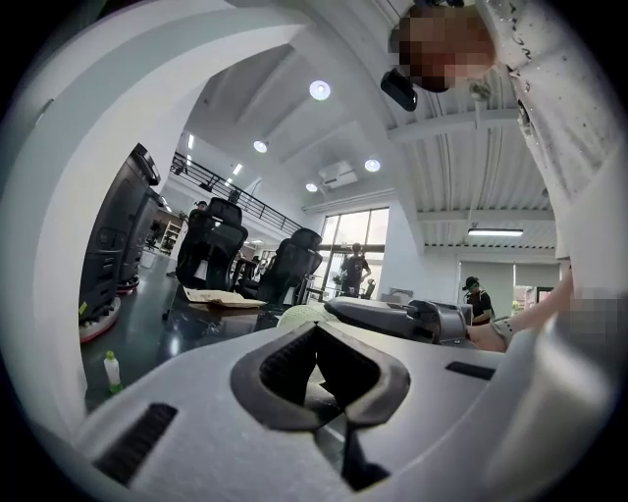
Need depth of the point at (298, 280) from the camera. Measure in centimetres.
125.1

